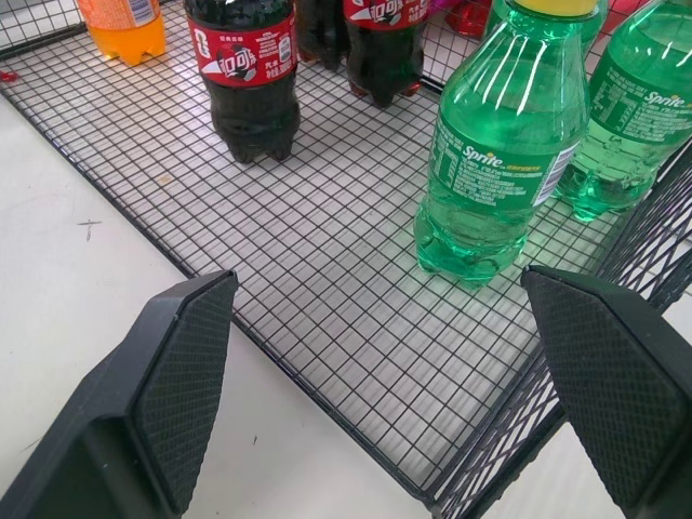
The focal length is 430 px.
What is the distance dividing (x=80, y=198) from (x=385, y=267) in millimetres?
213

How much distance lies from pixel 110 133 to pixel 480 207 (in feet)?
0.952

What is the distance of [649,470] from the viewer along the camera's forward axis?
0.063m

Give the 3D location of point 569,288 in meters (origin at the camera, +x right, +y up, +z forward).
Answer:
(0.045, -0.006, 0.084)

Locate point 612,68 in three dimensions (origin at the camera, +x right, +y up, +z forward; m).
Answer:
(0.142, 0.099, 0.221)

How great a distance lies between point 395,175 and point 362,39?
0.319 feet

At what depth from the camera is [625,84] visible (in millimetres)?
218

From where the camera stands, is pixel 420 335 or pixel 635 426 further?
pixel 420 335

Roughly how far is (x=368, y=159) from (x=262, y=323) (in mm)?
155

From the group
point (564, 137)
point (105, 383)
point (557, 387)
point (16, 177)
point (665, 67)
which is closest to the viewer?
point (105, 383)

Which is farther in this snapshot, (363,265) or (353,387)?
(363,265)

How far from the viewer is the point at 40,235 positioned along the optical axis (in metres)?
0.272

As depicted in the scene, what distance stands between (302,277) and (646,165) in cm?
21.2

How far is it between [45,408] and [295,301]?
135 mm

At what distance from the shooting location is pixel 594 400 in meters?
0.076

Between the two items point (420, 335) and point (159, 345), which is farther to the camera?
point (420, 335)

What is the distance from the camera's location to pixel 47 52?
1.319ft

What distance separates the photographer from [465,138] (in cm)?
17.6

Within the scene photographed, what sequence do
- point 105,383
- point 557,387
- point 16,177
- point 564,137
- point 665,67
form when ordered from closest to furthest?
1. point 105,383
2. point 557,387
3. point 564,137
4. point 665,67
5. point 16,177

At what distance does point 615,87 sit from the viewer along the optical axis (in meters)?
0.223

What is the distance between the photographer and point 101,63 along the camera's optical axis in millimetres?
393

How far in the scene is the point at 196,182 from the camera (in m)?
0.305

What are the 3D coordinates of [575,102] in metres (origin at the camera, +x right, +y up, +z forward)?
(0.091, 0.061, 0.165)
